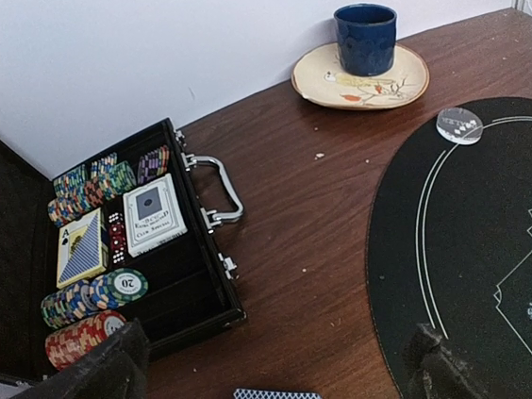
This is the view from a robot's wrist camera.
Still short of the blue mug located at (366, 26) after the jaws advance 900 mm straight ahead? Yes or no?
No.

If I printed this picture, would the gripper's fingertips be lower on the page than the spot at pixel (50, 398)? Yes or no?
No.

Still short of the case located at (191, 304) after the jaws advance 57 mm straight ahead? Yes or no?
Yes.

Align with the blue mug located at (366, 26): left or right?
Right, no doubt.

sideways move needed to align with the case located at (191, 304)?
About 75 mm left.

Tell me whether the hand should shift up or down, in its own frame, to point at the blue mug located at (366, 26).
Move up.

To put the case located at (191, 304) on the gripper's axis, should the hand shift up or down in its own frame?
You'd move down.

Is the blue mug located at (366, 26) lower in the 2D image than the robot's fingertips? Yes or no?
No.

